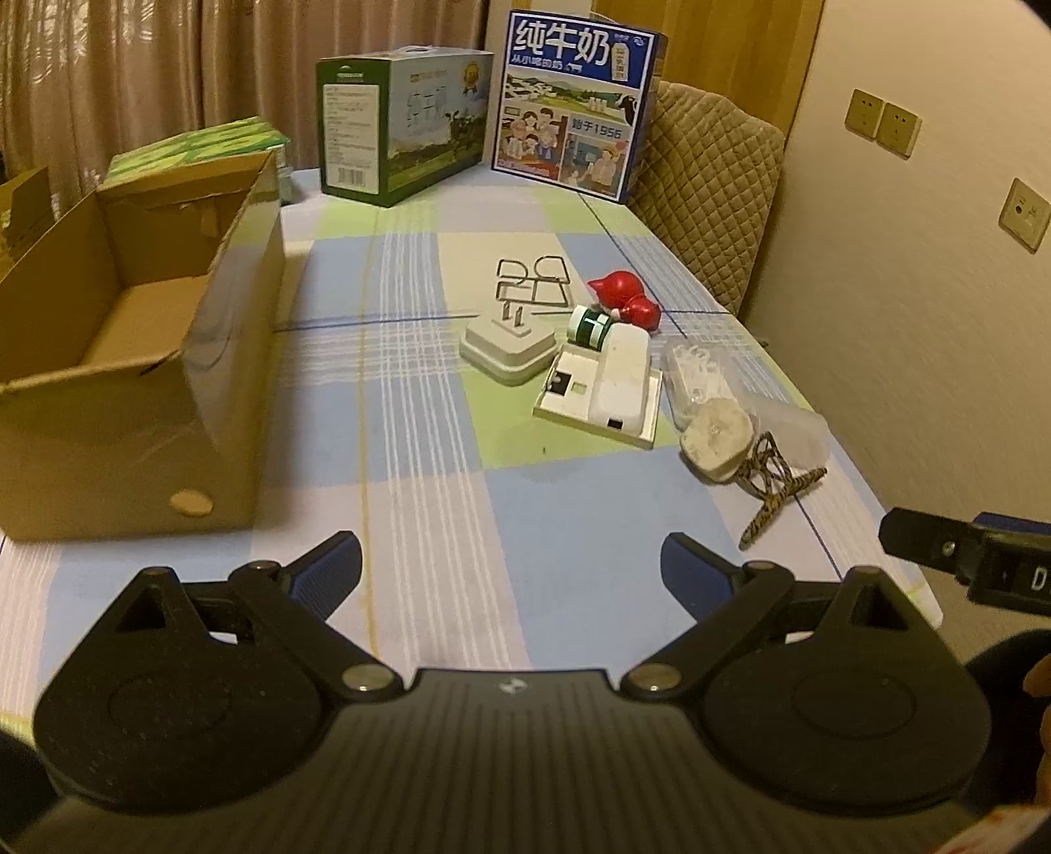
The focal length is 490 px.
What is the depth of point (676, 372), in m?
0.377
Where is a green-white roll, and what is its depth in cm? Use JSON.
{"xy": [587, 325], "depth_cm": 40.8}
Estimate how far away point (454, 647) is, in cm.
22.9
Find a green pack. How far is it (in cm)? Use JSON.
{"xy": [198, 142], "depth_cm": 52.1}
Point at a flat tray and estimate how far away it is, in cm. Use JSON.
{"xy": [578, 407], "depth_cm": 36.3}
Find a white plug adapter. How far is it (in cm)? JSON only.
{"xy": [508, 342], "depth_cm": 37.4}
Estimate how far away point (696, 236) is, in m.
0.879
